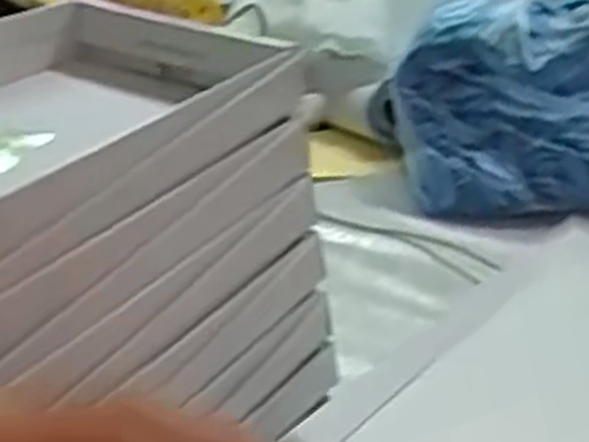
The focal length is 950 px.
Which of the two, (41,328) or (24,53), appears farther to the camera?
(24,53)

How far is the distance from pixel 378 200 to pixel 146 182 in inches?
19.89

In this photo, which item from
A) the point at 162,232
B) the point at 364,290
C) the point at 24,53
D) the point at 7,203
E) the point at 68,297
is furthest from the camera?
the point at 364,290

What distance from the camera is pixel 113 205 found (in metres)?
0.378

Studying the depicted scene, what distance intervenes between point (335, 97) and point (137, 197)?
645mm

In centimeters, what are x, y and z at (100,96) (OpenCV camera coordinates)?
(-10.3, -6.6, 51.6)

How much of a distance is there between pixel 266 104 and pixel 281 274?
94 mm

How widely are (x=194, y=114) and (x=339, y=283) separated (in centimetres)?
38.6

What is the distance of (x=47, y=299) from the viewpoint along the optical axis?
1.187 ft

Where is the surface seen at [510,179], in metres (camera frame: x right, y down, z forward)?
(0.191, -0.037, 0.828)

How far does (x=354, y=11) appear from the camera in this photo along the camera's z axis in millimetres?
1105

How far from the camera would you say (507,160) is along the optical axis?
2.735ft

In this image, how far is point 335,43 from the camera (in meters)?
1.032

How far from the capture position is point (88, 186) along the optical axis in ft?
1.188

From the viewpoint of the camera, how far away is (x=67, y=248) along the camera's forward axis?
1.188 ft

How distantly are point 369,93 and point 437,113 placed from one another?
4.53 inches

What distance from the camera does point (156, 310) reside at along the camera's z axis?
42.2cm

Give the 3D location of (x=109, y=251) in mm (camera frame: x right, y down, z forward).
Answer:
(-74, 12, 385)

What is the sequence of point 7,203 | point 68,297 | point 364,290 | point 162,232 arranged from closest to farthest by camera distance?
point 7,203 < point 68,297 < point 162,232 < point 364,290

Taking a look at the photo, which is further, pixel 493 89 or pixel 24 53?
pixel 493 89

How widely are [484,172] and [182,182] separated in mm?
458

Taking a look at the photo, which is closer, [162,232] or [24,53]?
[162,232]

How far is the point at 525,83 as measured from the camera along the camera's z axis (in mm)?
859
